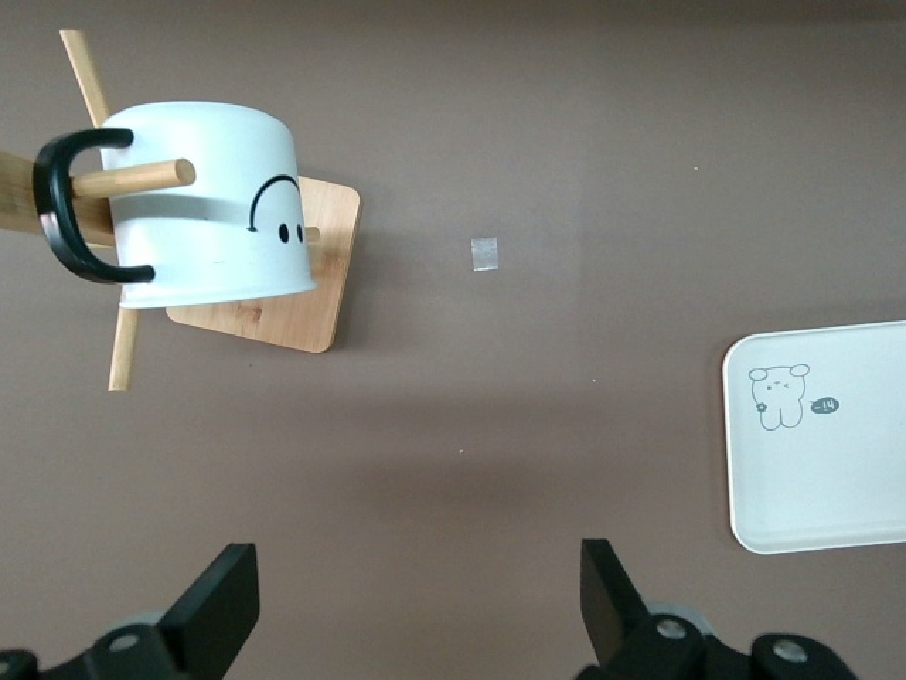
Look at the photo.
Prompt: Is the small pale scrap at pixel (486, 254)'s pixel column index in the image higher than the cup at pixel (204, 204)'s?
Response: yes

Prompt: Moving the small pale scrap at pixel (486, 254) and the cup at pixel (204, 204) only sideways so that one eclipses the other as seen from the camera, which gets eclipsed, the small pale scrap at pixel (486, 254) or the cup at pixel (204, 204)?
Response: the small pale scrap

Prompt: Suppose both were swapped for identical balls at the same spots. Which ball would appear larger, the cup at pixel (204, 204) or the small pale scrap at pixel (486, 254)?
Response: the cup

Prompt: Suppose each object is pasted where the other one was. Is the cup at pixel (204, 204) now to the left or right of the small pale scrap at pixel (486, 254)?
Response: right

